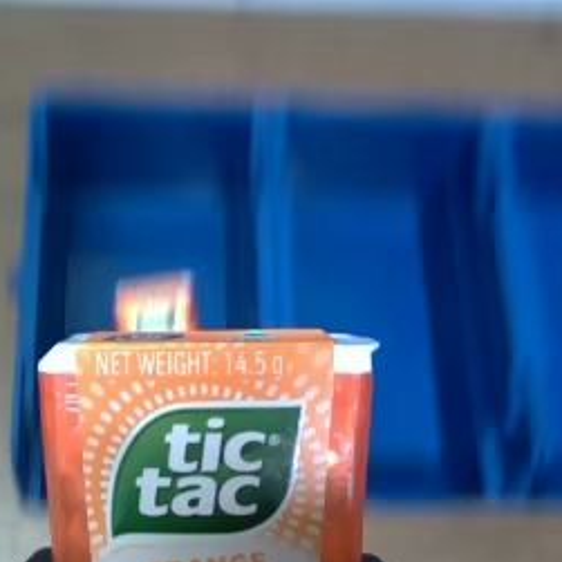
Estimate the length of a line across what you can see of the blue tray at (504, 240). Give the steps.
Physical span ≈ 17.2 cm
Edges: (398, 497), (400, 108)
Apparent span = √((400 - 398)² + (497 - 108)²) = 389 px
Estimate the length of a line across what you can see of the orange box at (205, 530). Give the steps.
Physical span ≈ 3.5 cm
Edges: (52, 530), (361, 530)
Apparent span = 361 - 52 = 309 px
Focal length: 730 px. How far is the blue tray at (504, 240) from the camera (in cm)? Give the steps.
Depth = focal length · physical span / apparent span = 730 · 17.2 / 389 = 32.3 cm
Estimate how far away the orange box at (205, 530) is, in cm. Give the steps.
Depth = focal length · physical span / apparent span = 730 · 3.5 / 309 = 8.3 cm
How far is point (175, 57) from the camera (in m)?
0.41
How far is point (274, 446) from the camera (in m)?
0.08
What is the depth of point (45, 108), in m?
0.30
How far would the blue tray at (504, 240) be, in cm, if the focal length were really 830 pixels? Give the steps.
Depth = focal length · physical span / apparent span = 830 · 17.2 / 389 = 36.7 cm
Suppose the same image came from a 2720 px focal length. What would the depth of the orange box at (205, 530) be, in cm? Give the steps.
Depth = focal length · physical span / apparent span = 2720 · 3.5 / 309 = 30.8 cm
